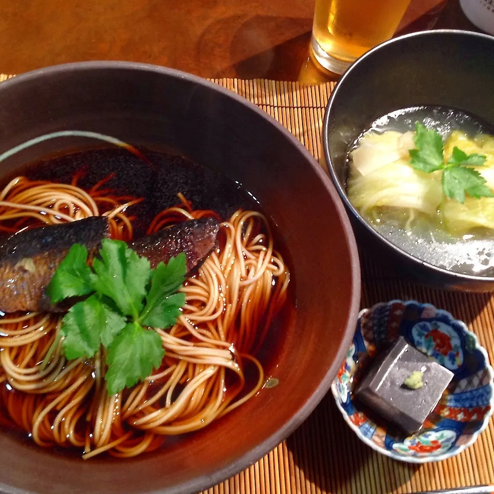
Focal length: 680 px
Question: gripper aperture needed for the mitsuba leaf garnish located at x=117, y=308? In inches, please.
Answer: Looks like 2.7 in.

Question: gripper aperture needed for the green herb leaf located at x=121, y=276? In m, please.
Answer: Approximately 0.027 m.

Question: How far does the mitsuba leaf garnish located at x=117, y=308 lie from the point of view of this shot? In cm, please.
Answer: About 32.0 cm.

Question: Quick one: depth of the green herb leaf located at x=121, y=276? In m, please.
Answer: The green herb leaf located at x=121, y=276 sits about 0.323 m away.

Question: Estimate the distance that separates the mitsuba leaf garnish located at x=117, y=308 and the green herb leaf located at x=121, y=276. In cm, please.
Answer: Straight line: 1.6 cm.

